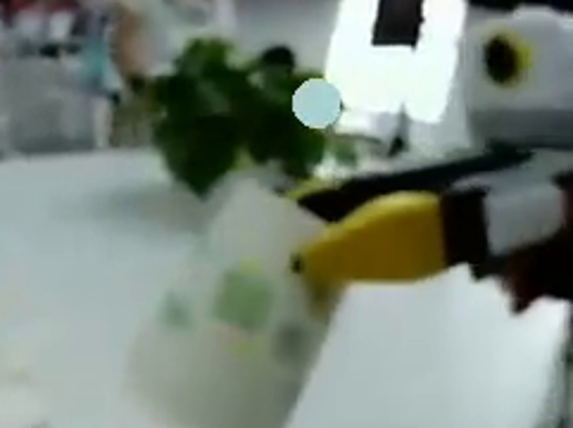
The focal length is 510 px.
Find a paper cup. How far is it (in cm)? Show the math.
Location: (224, 355)
Opposite edges: (172, 287), (315, 359)
Size in the image = √((315 − 172)² + (359 − 287)²) = 160 px
Physical size ≈ 5.5 cm
Distance from the camera = focal length × physical size / size in the image = 510 × 5.5 / 160 = 17.5 cm
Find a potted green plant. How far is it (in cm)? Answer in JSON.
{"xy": [219, 110], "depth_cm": 69.8}
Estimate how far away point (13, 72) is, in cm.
223.2
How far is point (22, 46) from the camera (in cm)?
419.4
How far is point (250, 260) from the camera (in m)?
0.163
